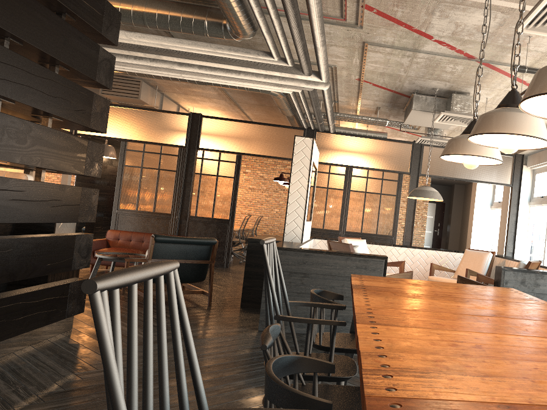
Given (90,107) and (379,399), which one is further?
(90,107)

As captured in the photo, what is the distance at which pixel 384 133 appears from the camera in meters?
9.85

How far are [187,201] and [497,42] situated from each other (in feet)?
20.5

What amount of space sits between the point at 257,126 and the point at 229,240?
94.6 inches

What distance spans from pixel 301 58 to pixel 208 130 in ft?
15.2

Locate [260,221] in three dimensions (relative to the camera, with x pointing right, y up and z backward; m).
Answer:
(-0.30, -0.44, -14.24)

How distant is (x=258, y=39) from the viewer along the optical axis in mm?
6109

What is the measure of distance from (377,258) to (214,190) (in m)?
6.05

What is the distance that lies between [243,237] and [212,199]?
5.63ft

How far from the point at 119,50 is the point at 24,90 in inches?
98.5

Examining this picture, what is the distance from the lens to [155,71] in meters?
6.89

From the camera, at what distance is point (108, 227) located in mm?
17005

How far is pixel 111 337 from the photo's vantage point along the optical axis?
0.83 metres

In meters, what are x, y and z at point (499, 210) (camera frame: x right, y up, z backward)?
(5.48, -0.13, -11.66)

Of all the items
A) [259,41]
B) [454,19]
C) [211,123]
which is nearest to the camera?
[454,19]

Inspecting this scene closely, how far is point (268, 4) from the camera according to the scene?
4043 mm

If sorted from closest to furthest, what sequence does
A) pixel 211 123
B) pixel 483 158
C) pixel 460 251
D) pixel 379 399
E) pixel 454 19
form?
pixel 379 399, pixel 483 158, pixel 454 19, pixel 460 251, pixel 211 123

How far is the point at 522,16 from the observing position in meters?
2.01

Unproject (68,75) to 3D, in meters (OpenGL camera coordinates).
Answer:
(-1.55, 1.02, -4.65)

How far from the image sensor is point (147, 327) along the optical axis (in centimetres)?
100

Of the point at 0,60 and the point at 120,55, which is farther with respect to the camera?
the point at 120,55

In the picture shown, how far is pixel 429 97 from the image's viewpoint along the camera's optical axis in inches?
280

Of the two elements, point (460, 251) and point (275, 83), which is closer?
point (275, 83)
